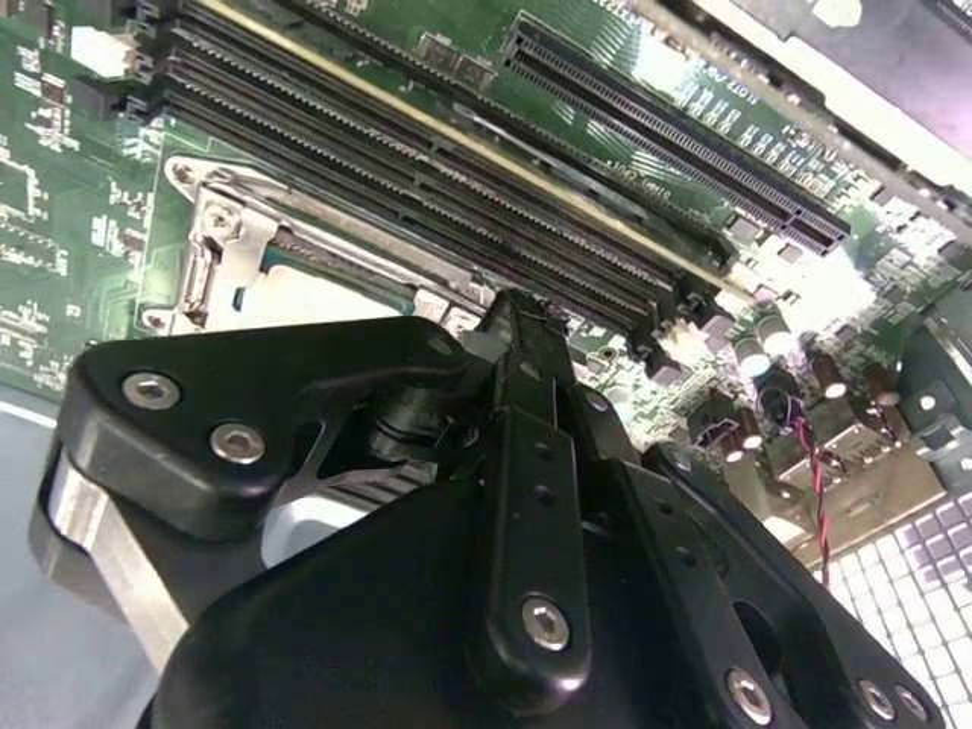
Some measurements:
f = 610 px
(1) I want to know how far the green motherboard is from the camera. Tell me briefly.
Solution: The depth of the green motherboard is 16.8 centimeters.
